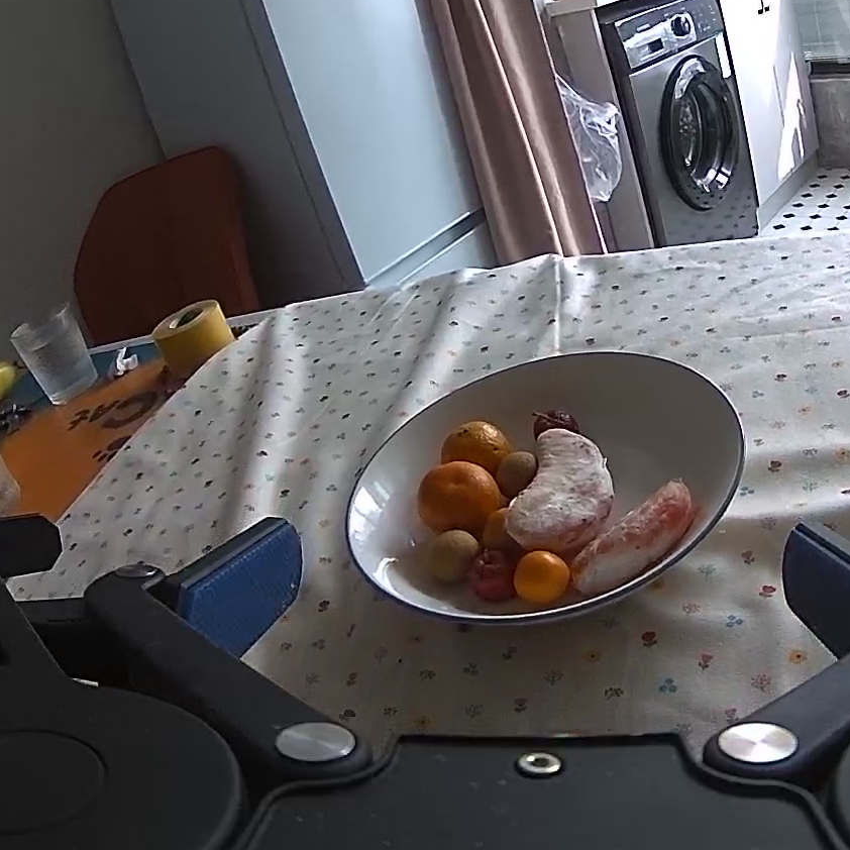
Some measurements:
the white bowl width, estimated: 204 mm
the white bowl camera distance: 411 mm
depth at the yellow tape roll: 707 mm
